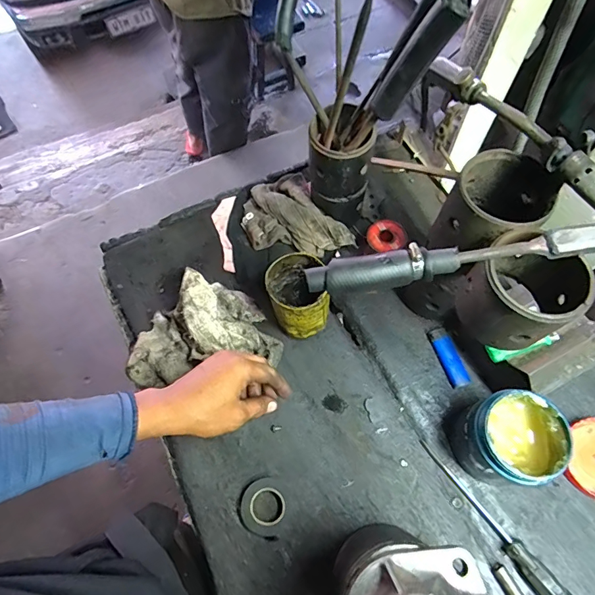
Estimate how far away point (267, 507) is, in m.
0.47
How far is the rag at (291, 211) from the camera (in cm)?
61.0
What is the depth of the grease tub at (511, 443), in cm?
45.1
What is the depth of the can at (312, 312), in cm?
53.1
